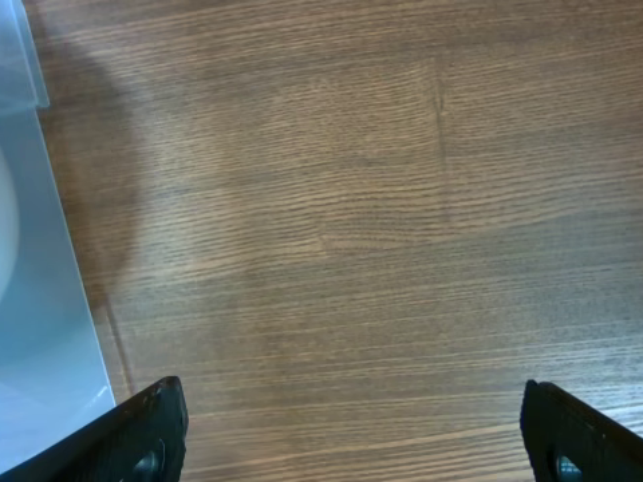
sideways alignment to the container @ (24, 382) = 211 millimeters left.
the container ahead of fingertips along the approach axis = 132 millimeters.
